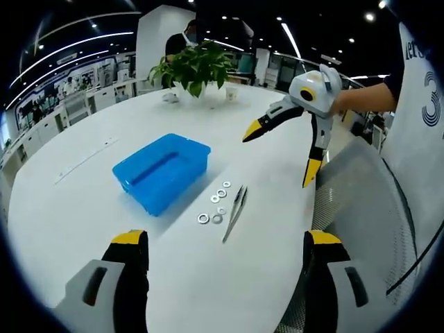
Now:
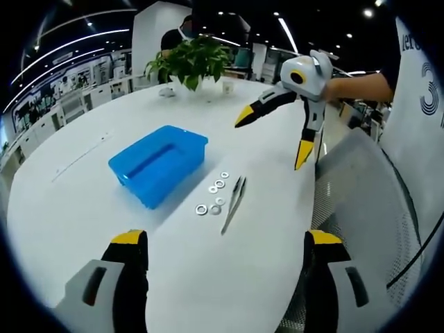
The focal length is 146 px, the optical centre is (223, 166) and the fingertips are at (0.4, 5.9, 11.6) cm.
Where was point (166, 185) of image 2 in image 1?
[170, 193]
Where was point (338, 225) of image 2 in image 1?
[337, 234]
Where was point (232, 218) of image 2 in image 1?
[233, 227]
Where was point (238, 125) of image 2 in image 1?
[245, 140]
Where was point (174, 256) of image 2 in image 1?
[176, 262]
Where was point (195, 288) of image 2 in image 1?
[196, 293]
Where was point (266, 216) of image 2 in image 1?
[267, 226]
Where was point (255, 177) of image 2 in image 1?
[258, 188]
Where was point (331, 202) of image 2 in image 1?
[332, 210]
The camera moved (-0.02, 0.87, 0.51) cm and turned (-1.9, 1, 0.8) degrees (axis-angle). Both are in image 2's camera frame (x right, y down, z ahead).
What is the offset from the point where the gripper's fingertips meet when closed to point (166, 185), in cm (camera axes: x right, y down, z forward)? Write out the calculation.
Match in image 1: (170, 193)
Lens distortion: small
With the camera's turn undone = (170, 193) rotated by (1.9, -1, -0.8) degrees = (168, 189)
Disparity in y = 189 - 185 = 4 px, too small to triangulate
Estimated depth ≈ 21.7 cm
Right of the camera ≈ -9.0 cm
Down from the camera ≈ 3.1 cm
Offset = (right, down, depth) - fingertips = (-9.0, 3.1, 21.7) - (0.4, 5.9, 11.6) = (-9.4, -2.8, 10.1) cm
Between the fingers? no
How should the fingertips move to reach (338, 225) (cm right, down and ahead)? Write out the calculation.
Match in image 1: (337, 234)
Lens distortion: too large to triangulate
Estimated depth ≈ 19.3 cm
Right of the camera ≈ 21.4 cm
Down from the camera ≈ 11.1 cm
Offset = (right, down, depth) - fingertips = (21.4, 11.1, 19.3) - (0.4, 5.9, 11.6) = (21.0, 5.2, 7.7) cm
Between the fingers? no
